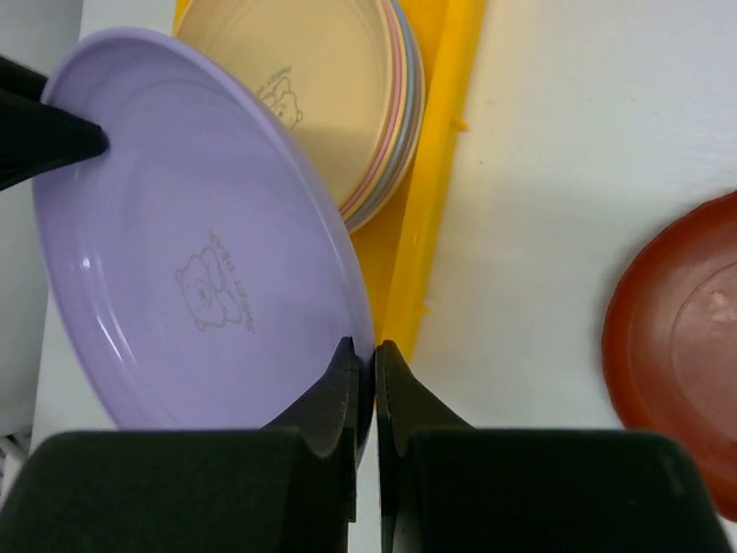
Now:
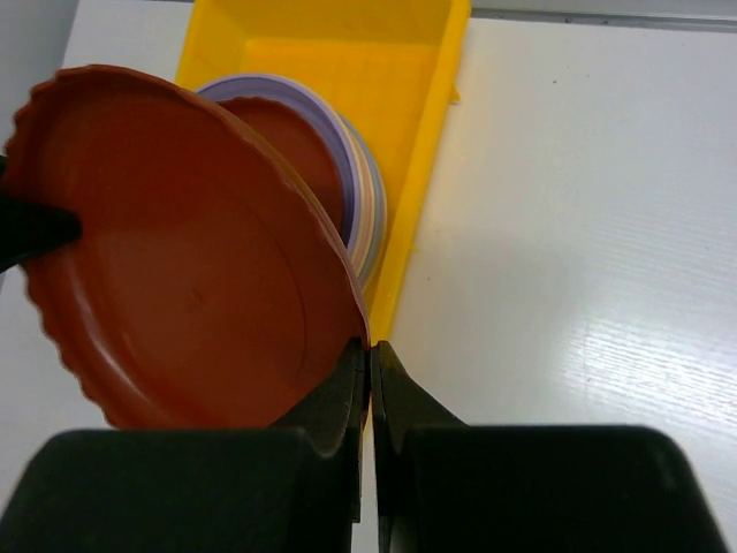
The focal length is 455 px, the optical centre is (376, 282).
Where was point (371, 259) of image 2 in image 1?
[408, 136]
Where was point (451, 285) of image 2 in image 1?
[509, 165]
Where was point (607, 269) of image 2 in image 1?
[719, 116]
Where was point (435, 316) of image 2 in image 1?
[491, 205]
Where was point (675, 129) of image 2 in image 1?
out of view
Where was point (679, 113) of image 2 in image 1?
out of view
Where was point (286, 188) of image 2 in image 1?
moved
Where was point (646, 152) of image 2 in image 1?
out of view
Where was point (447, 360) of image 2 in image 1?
[506, 255]
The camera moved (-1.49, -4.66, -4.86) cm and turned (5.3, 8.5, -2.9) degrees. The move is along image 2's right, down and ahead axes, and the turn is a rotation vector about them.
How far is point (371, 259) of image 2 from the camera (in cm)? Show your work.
Same point in image 1: (408, 136)
Lens distortion: small
Without the rotation = (408, 136) rotated by (-5.3, -8.5, 2.9) degrees = (347, 181)
Disparity in y = 181 - 259 = -78 px
Pixels from centre = 181 - 282 = -101 px
Depth = (focal length * move down - pixels from centre * move ahead) / disparity = (455 * (-4.66) - (-101) * (-4.86)) / (-78) = (-2120.3 - 490.86) / (-78) = -2611.16 / (-78) = 33.5 cm
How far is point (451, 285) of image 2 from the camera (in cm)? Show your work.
Same point in image 1: (509, 165)
Lens distortion: small
Without the rotation = (509, 165) rotated by (-5.3, -8.5, 2.9) degrees = (441, 217)
Disparity in y = 217 - 285 = -68 px
Pixels from centre = 217 - 282 = -65 px
Depth = (focal length * move down - pixels from centre * move ahead) / disparity = (455 * (-4.66) - (-65) * (-4.86)) / (-68) = (-2120.3 - 315.9) / (-68) = -2436.2 / (-68) = 35.8 cm
